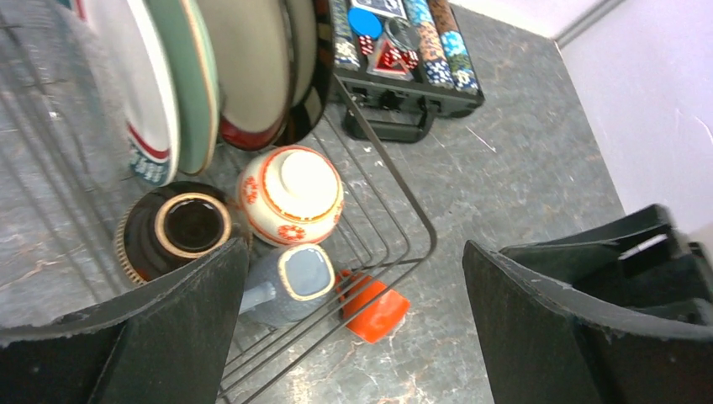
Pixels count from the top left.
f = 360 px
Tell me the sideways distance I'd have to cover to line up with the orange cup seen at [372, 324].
0.013 m to the right
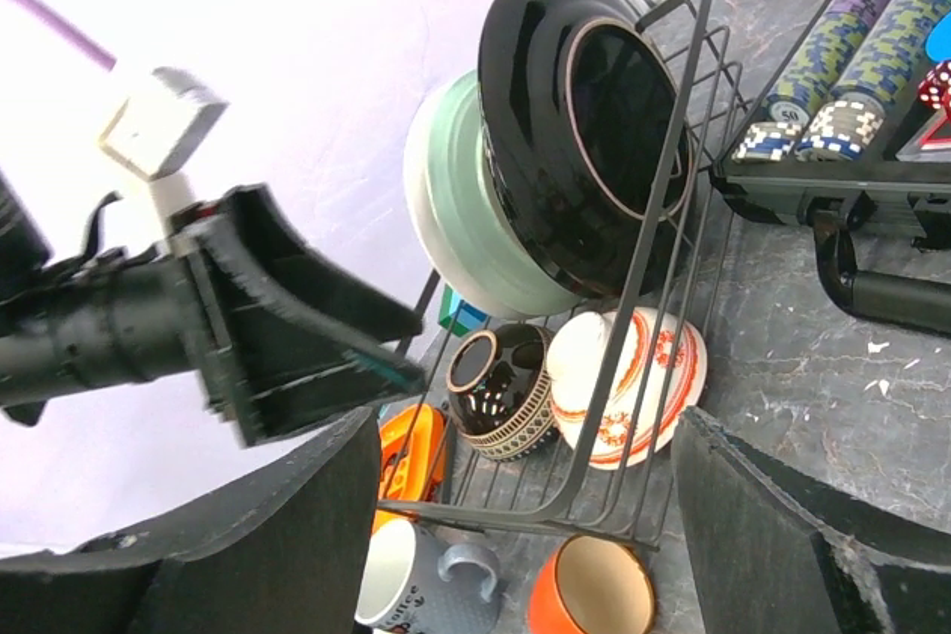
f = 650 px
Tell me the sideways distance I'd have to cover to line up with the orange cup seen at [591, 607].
0.033 m to the right
